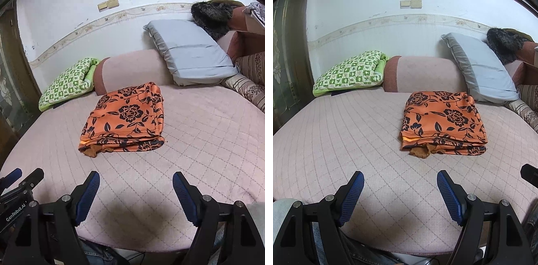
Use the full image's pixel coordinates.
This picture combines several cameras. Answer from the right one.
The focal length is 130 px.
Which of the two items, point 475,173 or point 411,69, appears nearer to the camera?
point 475,173

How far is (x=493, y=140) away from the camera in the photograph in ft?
1.10

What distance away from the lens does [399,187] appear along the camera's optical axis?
9.02 inches

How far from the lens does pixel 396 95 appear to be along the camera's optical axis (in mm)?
657

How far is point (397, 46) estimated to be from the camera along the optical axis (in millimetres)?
839

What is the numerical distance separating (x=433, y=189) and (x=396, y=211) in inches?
3.29

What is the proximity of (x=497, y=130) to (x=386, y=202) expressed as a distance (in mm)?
435

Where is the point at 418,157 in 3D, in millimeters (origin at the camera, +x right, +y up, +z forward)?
(32, -59, 296)

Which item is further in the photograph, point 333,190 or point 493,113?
point 493,113

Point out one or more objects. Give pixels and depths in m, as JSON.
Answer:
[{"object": "green checked folded cloth", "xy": [351, 72], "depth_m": 0.671}, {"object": "pink quilted sofa seat", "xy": [337, 132], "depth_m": 0.392}, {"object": "pale blue pillow", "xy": [482, 67], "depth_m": 0.527}]

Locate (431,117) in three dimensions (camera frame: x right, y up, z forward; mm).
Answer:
(73, 41, 345)

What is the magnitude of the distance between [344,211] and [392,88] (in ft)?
2.50

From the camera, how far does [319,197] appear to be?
0.639ft

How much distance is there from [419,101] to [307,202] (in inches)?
16.90

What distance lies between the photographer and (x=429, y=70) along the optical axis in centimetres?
68.3

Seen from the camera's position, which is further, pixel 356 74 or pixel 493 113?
pixel 356 74

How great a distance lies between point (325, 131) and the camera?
401 millimetres

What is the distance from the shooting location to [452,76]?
2.162 feet
